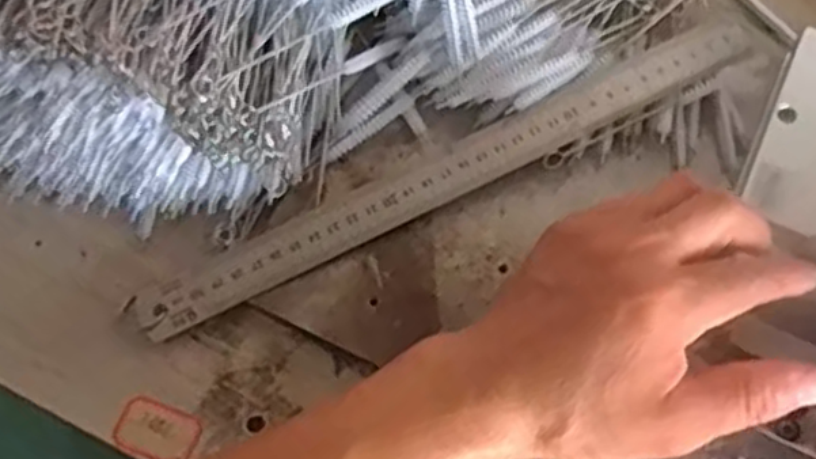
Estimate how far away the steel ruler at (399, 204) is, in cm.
42.9
